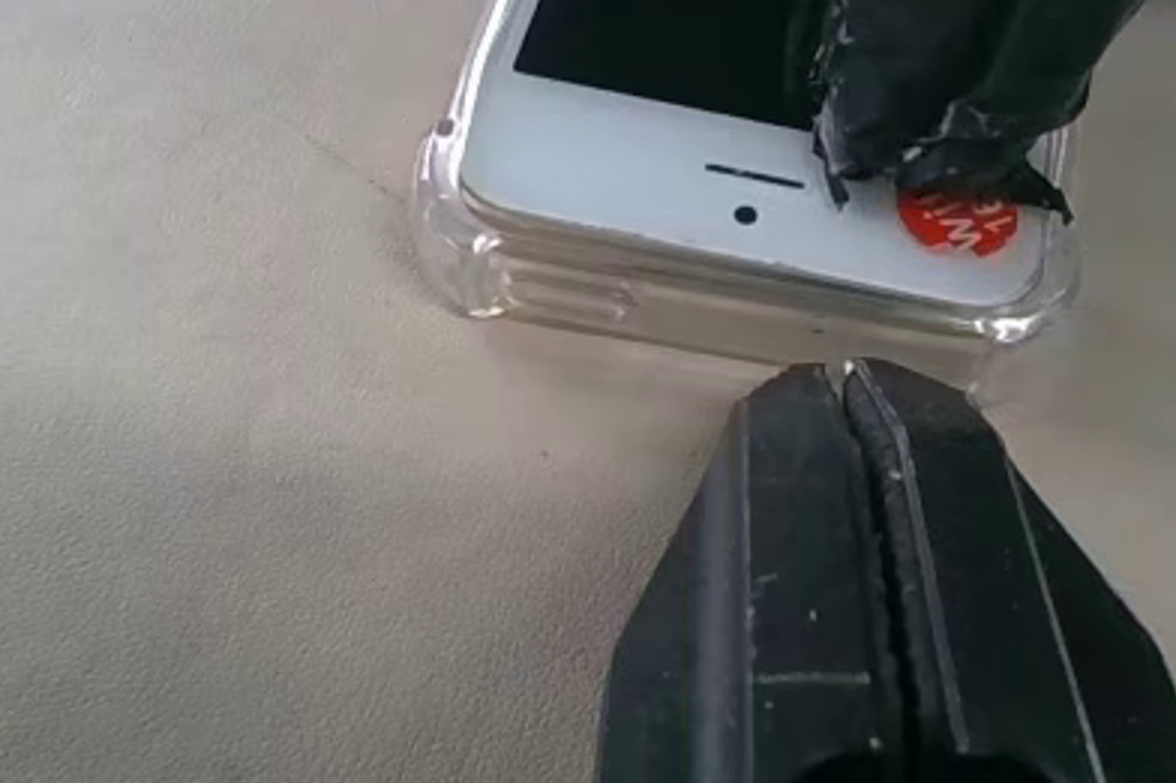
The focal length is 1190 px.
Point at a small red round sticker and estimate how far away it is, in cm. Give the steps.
Pixel: (946, 220)
Edges: (905, 221), (1016, 230)
Span in the image = sqrt((1016 - 905)^2 + (230 - 221)^2) = 111 px
Physical span: about 1.0 cm
Distance from the camera = focal length * physical span / span in the image = 1190 * 1.0 / 111 = 10.7 cm
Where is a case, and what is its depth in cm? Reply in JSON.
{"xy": [493, 265], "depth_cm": 10.7}
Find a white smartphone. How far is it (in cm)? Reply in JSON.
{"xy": [625, 106], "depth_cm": 11.4}
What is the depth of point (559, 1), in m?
0.120
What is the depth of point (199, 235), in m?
0.111
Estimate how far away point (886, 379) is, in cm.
9.7
